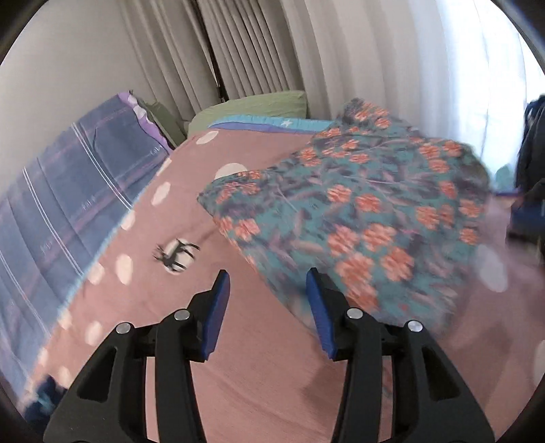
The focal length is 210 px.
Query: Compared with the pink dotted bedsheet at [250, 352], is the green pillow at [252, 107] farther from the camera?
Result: yes
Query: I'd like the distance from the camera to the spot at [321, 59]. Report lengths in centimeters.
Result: Depth: 55.3cm.
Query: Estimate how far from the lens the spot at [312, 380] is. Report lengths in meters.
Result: That's 0.106m.
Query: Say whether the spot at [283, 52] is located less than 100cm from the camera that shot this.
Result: yes
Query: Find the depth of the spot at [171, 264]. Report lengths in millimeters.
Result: Somewhere near 284mm.
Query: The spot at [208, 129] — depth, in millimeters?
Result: Depth: 512mm.
